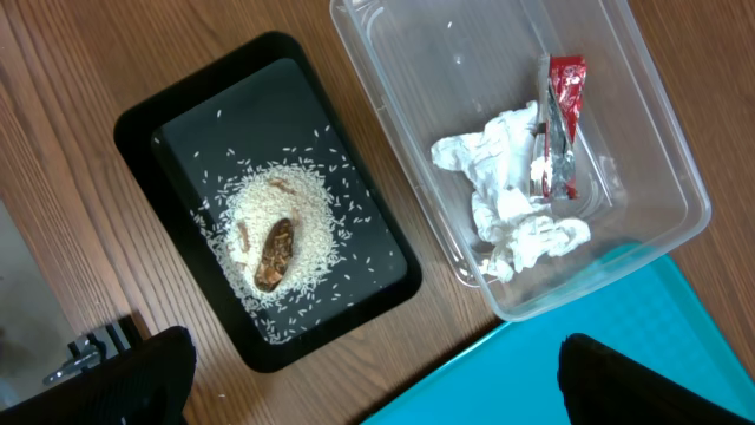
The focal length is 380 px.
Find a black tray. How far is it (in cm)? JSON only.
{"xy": [257, 86], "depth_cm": 36.8}
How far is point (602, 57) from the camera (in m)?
0.328
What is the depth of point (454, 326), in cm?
39.7
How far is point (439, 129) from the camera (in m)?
0.380
